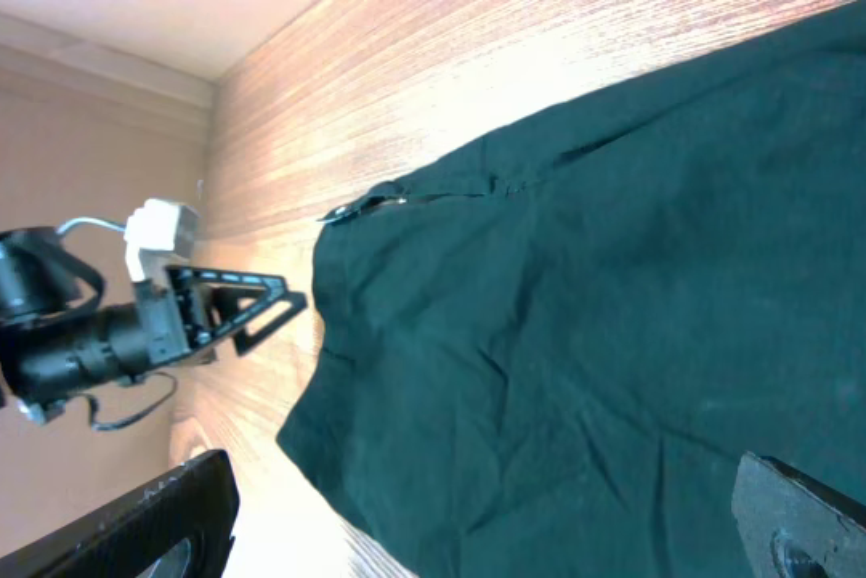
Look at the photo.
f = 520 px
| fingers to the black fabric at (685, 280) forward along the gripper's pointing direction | 14.2cm |
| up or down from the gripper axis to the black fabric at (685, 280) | down |
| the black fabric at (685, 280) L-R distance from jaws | 8.3cm right |
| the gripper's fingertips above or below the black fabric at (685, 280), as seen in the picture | below |
